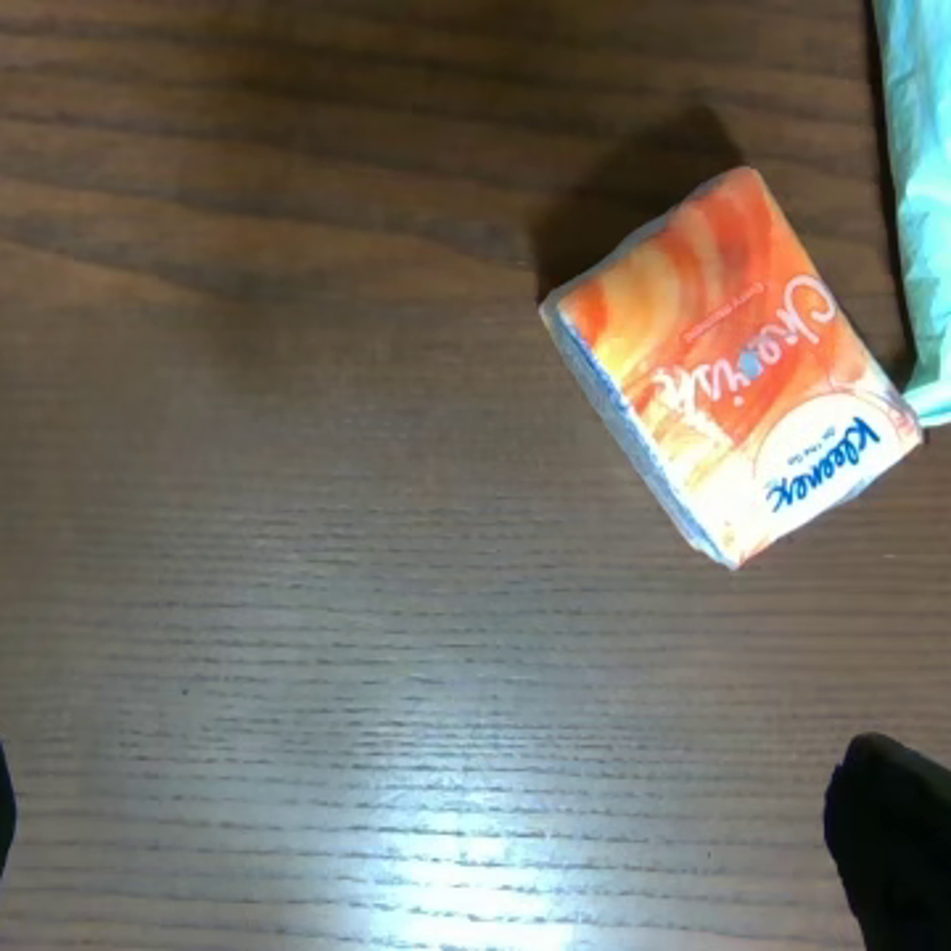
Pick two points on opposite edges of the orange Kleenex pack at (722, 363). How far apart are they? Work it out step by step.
Physical span: about 7.2 cm
Endpoints: (639, 233), (818, 511)
Apparent span = sqrt((818 - 639)^2 + (511 - 233)^2) = 331 px
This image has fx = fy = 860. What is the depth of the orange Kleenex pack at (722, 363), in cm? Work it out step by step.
Distance from the camera = focal length * physical span / apparent span = 860 * 7.2 / 331 = 18.7 cm
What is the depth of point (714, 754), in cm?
22.5
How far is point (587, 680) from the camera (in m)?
0.222
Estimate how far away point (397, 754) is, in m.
0.223
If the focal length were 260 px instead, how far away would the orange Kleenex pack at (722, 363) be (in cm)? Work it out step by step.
Distance from the camera = focal length * physical span / apparent span = 260 * 7.2 / 331 = 5.7 cm
